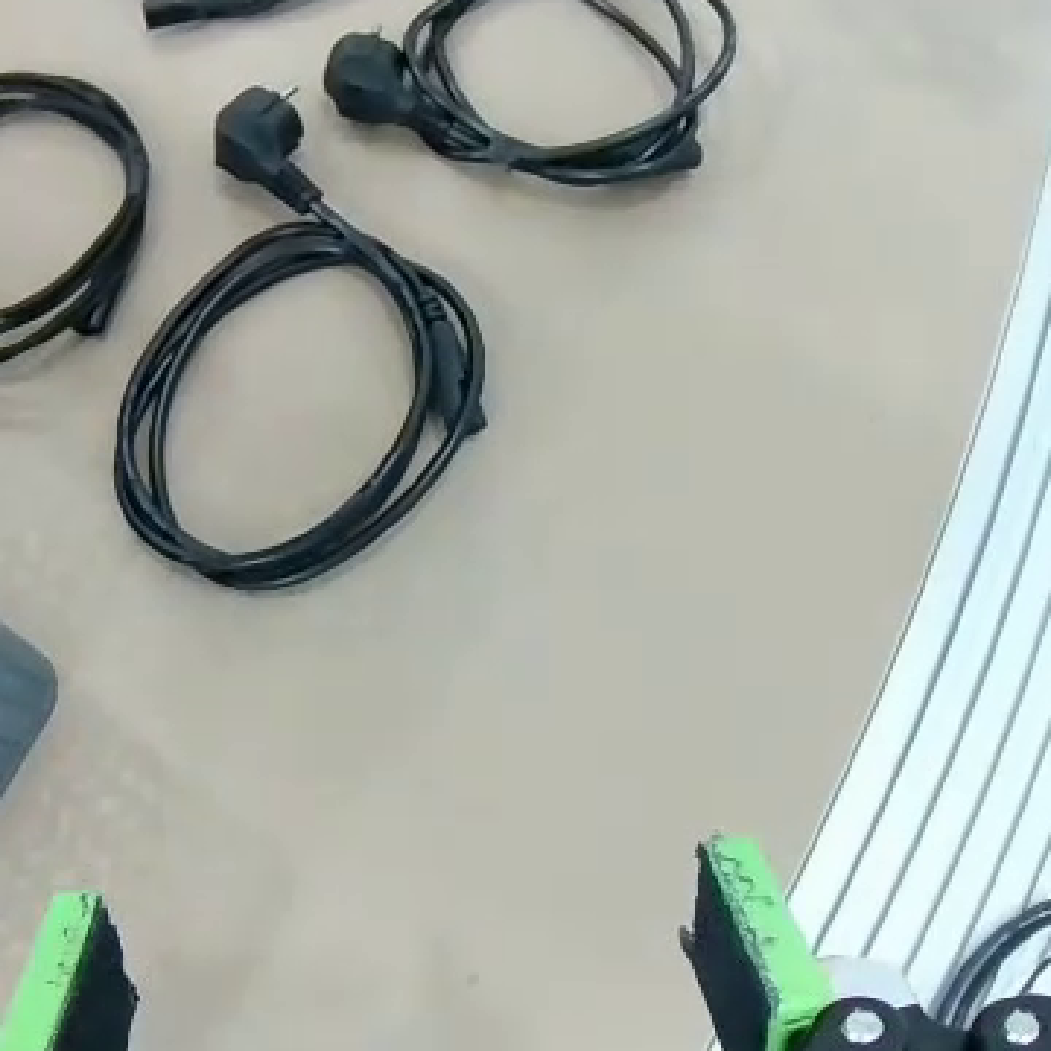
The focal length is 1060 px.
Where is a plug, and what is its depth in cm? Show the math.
Position in the image: (255, 129)
Edges: (217, 166), (299, 144)
Span in the image = √((299 - 217)² + (166 - 144)²) = 85 px
Real span ≈ 3.8 cm
Distance from the camera = focal length · real span / span in the image = 1060 · 3.8 / 85 = 47.4 cm
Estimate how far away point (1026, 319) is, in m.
0.611
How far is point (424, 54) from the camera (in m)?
0.478
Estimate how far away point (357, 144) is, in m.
0.474
